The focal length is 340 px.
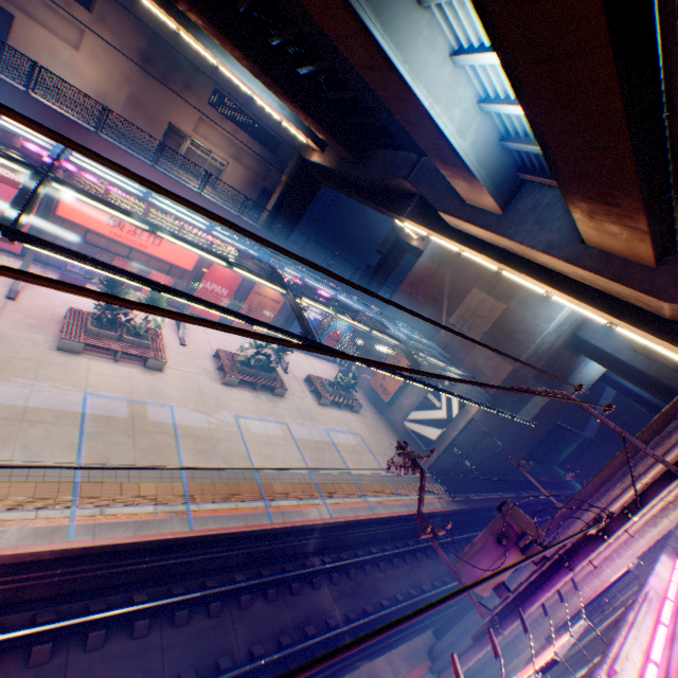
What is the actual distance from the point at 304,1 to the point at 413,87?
11.3 ft

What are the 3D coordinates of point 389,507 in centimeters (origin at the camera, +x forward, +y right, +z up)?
(1722, 256, -858)

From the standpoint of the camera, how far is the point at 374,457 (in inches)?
814

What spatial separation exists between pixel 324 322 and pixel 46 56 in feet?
101

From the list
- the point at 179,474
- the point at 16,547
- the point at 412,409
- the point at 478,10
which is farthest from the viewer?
the point at 412,409

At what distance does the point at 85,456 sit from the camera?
10.3m

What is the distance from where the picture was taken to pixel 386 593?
14164 mm

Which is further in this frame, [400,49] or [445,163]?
[445,163]

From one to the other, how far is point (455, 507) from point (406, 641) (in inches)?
438

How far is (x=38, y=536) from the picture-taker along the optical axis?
8.04 metres

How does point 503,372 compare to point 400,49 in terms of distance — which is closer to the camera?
point 400,49

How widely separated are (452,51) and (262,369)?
16252 millimetres

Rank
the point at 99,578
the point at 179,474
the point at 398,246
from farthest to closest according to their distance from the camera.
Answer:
1. the point at 398,246
2. the point at 179,474
3. the point at 99,578

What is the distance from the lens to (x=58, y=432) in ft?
34.2

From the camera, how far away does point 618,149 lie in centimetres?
652

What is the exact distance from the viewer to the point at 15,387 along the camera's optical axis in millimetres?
10852

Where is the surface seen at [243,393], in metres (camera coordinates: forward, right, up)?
(18.17, -5.14, -2.92)

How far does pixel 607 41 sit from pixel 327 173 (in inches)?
944

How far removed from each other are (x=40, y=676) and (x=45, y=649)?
0.43 metres

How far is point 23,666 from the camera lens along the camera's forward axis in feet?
23.3

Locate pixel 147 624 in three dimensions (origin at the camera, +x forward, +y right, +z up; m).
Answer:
(8.75, -4.94, -7.37)

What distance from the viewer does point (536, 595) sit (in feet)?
19.8

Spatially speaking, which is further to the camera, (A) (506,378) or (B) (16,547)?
(A) (506,378)
